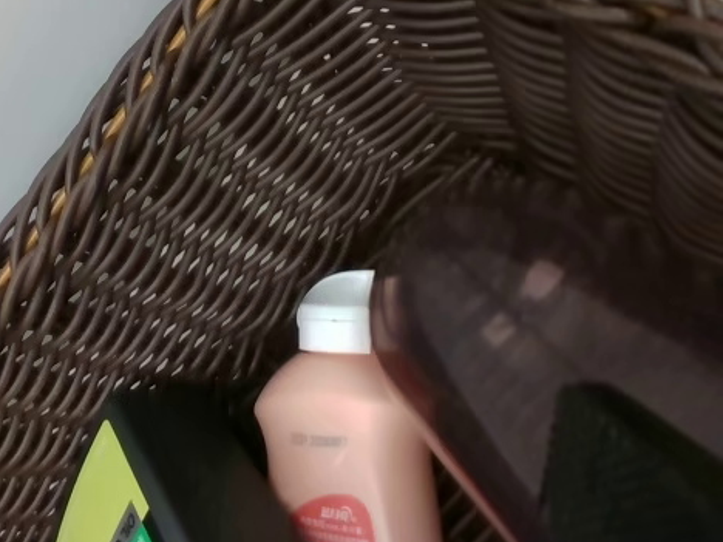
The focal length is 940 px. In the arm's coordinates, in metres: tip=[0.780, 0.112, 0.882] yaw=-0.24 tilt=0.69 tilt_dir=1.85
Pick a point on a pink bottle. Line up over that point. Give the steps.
Pink bottle: at (345, 460)
Going straight down, the gripper lands at: (423, 390)
Offset right in the image ≈ -0.019 m
Offset up in the image ≈ -0.016 m
Image right, in the arm's axes = (cos(yaw), sin(yaw)) = (cos(-0.24), sin(-0.24)) = (0.971, -0.238)
Image up, in the arm's axes = (-sin(yaw), cos(yaw)) = (0.238, 0.971)
Move = offset right · image right + offset up · image up = -0.019 · (0.971, -0.238) + (-0.016) · (0.238, 0.971) = (-0.022, -0.011) m
Goal = tip + move = (0.780, 0.112) + (-0.022, -0.011) = (0.758, 0.101) m
Distance to move = √((-0.022)² + (-0.011)²) = 0.025 m
Lined up to begin with (within 0.02 m)? 0.025 ≥ 0.02, so no
